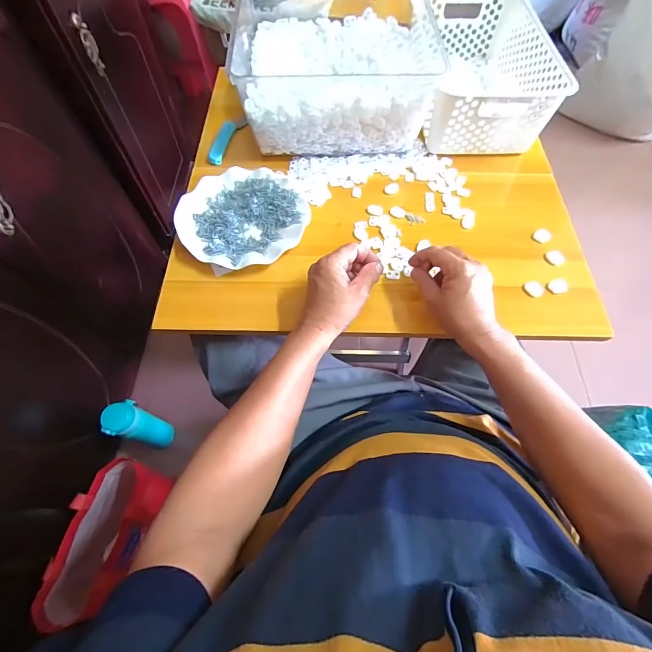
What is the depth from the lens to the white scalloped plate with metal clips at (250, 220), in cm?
52.5
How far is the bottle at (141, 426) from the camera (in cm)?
75.7
